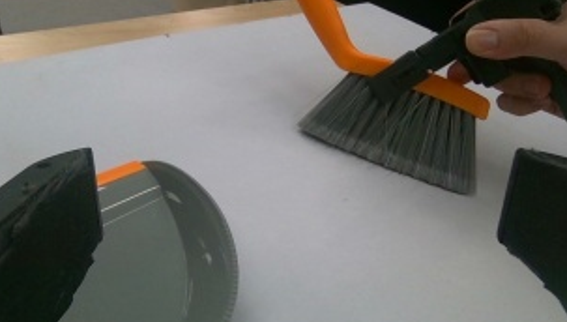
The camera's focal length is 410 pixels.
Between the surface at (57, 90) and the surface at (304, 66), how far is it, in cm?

24.9 centimetres

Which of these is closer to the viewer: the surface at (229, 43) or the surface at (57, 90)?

the surface at (57, 90)

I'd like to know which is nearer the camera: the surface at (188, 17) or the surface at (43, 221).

the surface at (43, 221)

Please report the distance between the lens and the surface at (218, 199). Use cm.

26.1 centimetres

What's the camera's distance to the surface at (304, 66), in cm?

44.8 centimetres

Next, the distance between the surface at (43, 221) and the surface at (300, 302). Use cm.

17.0 centimetres

